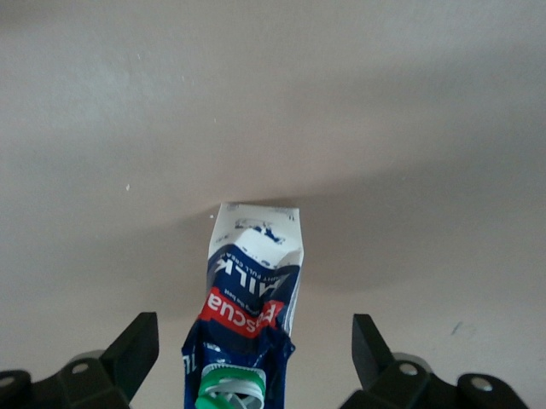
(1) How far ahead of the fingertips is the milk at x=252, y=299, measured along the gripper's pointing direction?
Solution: 1.5 centimetres.
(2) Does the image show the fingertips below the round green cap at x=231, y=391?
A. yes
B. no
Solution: B. no
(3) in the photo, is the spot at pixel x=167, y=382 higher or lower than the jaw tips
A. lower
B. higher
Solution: A. lower
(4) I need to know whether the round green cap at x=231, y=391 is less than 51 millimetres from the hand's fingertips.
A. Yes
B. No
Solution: A. Yes
